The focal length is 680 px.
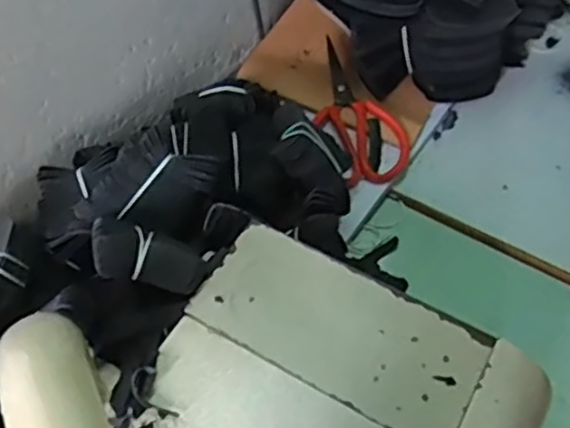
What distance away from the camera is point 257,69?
764mm

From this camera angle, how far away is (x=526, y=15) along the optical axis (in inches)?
28.93

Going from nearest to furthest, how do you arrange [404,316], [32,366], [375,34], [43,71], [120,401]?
[32,366], [120,401], [404,316], [43,71], [375,34]

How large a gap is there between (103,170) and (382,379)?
0.834 ft

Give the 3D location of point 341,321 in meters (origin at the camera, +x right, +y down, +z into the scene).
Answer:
(0.035, 0.068, 0.443)

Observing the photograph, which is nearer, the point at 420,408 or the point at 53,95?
the point at 420,408

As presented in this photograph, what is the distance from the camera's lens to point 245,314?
17.41 inches

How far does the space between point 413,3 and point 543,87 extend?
8.61 inches

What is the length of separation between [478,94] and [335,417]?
484 mm

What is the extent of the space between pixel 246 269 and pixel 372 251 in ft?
0.676

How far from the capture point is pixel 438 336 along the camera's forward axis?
17.29 inches

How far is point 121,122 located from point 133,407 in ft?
0.981

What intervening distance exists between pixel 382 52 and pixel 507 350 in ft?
1.262

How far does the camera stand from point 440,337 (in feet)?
1.439

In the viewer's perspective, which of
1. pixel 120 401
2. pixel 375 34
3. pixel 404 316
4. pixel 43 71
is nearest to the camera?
pixel 120 401

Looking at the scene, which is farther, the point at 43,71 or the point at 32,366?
the point at 43,71

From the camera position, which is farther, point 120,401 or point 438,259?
point 438,259

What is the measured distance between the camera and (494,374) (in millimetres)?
423

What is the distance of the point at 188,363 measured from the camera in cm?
41.8

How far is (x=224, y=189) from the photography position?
0.567 meters

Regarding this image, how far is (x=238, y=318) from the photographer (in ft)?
1.443

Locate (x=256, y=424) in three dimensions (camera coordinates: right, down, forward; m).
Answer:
(-0.017, 0.121, 0.396)

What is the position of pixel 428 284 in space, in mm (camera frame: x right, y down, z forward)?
(128, 63, 634)
